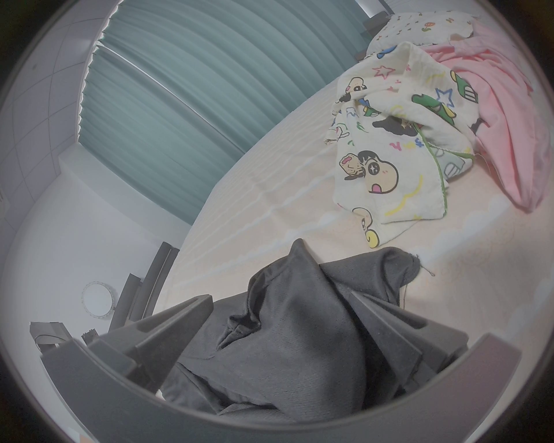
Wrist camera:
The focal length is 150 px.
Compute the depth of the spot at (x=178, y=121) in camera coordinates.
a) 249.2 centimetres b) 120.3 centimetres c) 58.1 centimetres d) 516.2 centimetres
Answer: b)
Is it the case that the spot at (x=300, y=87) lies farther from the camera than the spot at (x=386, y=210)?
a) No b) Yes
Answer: b)
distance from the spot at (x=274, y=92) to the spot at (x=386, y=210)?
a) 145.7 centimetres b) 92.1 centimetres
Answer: a)
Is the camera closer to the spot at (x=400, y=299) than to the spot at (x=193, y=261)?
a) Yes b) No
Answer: a)
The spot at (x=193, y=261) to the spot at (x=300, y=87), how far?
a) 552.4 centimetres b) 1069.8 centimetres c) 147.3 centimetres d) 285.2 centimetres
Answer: c)
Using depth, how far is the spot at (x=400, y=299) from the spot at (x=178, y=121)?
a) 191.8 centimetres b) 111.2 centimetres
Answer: a)
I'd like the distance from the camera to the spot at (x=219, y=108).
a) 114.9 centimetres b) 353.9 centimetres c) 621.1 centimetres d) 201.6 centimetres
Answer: a)
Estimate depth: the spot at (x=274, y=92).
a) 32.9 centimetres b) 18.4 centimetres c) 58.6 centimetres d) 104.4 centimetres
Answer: d)
